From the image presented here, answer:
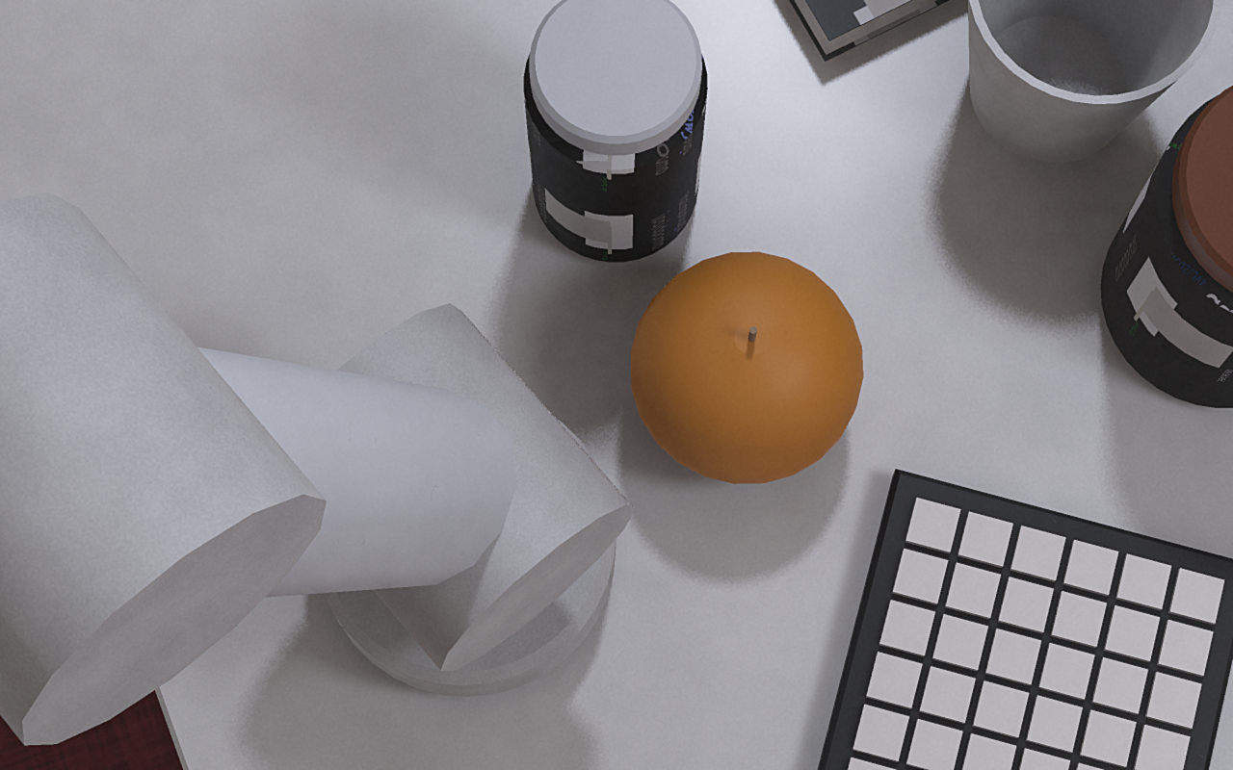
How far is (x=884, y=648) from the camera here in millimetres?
915

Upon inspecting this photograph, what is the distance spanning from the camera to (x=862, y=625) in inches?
36.11

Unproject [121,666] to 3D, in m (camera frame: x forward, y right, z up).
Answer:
(0.547, -0.103, -0.059)

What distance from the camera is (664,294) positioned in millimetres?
905

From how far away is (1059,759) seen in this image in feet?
2.960

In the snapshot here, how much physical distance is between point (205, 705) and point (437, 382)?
0.186 metres

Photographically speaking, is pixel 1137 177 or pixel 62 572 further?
pixel 1137 177

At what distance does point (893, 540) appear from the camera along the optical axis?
0.925 meters

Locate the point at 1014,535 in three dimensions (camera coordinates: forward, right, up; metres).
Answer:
(0.926, 0.141, -0.053)

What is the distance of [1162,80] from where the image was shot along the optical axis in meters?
0.884

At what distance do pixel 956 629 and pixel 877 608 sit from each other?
1.12 inches

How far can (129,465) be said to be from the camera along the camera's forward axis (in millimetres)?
520

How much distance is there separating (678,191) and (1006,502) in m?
0.161

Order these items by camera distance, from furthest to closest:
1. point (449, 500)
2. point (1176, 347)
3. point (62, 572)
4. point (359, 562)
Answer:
point (1176, 347) > point (449, 500) > point (359, 562) > point (62, 572)

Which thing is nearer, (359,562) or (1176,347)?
(359,562)

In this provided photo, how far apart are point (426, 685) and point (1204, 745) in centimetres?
27.0

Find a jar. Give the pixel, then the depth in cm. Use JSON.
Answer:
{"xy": [616, 124], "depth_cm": 84.6}

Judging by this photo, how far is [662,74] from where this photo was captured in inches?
33.49
